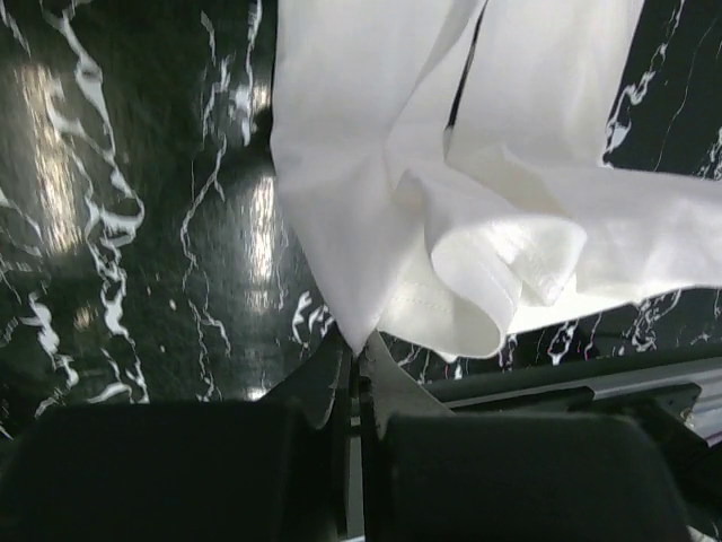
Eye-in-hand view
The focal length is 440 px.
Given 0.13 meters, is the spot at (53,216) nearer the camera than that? nope
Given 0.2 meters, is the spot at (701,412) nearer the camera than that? nope
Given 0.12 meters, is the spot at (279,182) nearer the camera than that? nope
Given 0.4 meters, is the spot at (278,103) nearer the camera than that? yep
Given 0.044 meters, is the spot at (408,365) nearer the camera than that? nope
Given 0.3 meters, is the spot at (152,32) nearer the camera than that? yep
